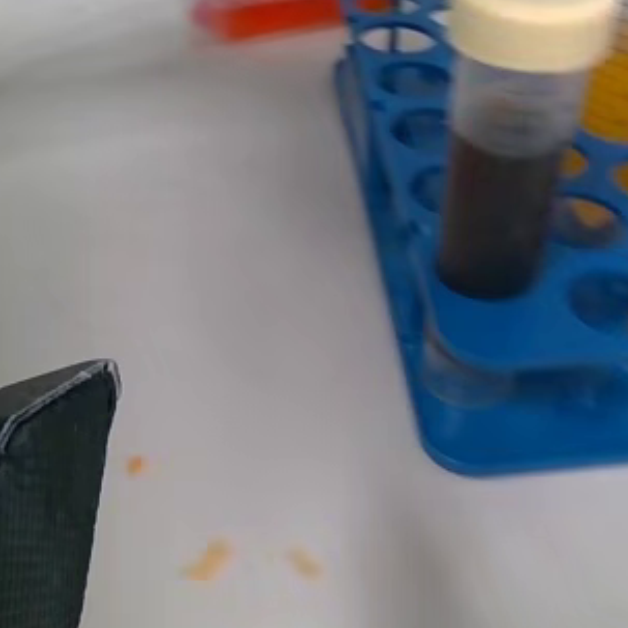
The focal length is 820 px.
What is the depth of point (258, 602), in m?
0.197
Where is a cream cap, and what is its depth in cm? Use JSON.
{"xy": [527, 15], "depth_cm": 15.7}
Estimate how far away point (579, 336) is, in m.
0.195
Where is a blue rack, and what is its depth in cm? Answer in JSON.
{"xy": [527, 405], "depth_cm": 22.8}
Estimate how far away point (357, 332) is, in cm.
26.2
